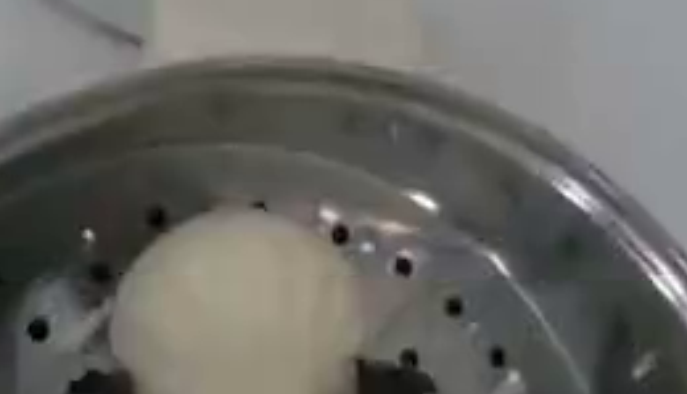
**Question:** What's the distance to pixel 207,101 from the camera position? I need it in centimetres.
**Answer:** 22.2 cm.

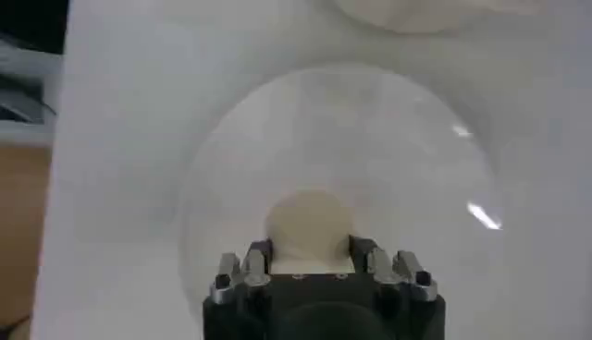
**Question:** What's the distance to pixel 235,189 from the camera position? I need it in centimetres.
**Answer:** 26.4 cm.

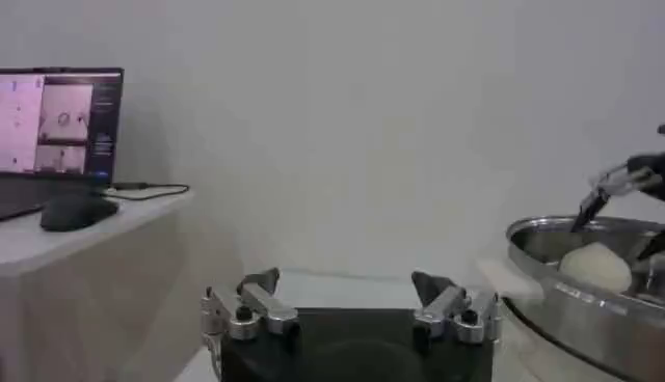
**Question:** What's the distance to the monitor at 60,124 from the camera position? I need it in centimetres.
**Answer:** 74.4 cm.

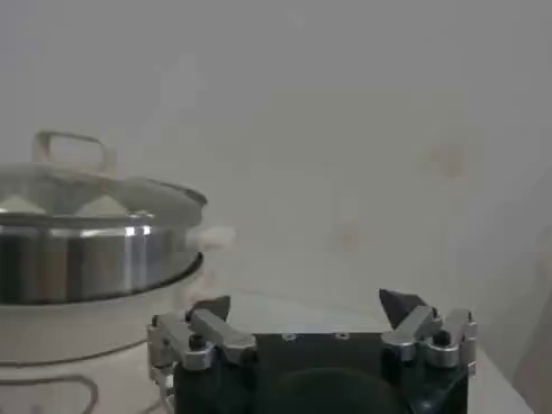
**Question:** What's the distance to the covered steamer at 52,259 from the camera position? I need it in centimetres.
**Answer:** 29.7 cm.

